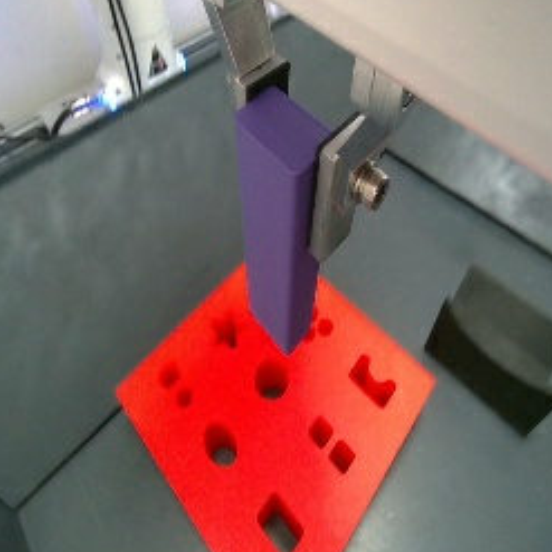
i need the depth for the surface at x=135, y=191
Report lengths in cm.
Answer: approx. 39.9 cm
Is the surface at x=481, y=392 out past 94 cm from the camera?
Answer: nope
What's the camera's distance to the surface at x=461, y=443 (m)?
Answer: approx. 0.371 m
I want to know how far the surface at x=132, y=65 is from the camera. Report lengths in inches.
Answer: approx. 21.5 in
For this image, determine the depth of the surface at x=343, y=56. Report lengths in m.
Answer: approx. 0.564 m
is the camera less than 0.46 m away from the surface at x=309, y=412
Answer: yep
